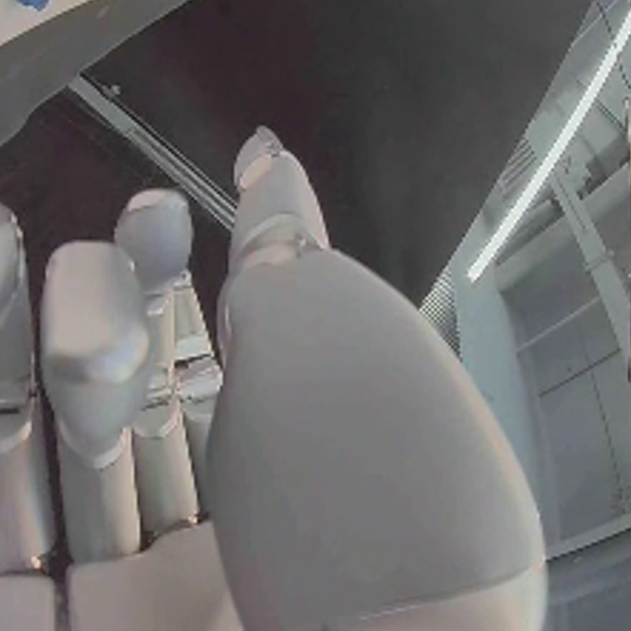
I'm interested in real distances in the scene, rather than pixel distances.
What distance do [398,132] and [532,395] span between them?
7.141ft

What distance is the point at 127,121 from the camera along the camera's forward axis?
0.992 meters

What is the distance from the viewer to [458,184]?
1.061 m

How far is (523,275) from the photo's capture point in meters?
2.841

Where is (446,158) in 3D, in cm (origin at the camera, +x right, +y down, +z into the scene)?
(37.5, -34.6, 102.2)

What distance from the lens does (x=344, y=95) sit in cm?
95.1

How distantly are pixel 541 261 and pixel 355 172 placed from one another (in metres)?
2.363

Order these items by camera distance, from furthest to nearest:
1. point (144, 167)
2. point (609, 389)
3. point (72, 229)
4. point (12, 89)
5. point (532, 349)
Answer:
point (532, 349) → point (609, 389) → point (144, 167) → point (72, 229) → point (12, 89)

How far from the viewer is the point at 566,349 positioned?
2.455 m

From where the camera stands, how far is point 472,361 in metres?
1.932

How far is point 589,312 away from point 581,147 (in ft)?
4.427

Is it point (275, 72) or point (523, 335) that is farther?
point (523, 335)

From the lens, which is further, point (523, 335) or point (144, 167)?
point (523, 335)

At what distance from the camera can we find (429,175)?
1050mm

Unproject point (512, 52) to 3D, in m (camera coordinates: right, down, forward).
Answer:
(0.533, -0.538, 0.858)

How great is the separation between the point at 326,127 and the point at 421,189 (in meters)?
0.308

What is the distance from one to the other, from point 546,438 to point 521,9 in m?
2.288

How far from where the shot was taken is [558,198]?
8.835 ft

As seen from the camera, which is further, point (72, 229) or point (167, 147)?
point (167, 147)

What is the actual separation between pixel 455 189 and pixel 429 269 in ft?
0.760

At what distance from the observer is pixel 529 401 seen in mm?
2442

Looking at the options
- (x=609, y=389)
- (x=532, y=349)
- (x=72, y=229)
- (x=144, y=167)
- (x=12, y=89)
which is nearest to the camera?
(x=12, y=89)

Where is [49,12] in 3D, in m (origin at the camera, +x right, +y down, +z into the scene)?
(-0.209, -0.196, 0.223)
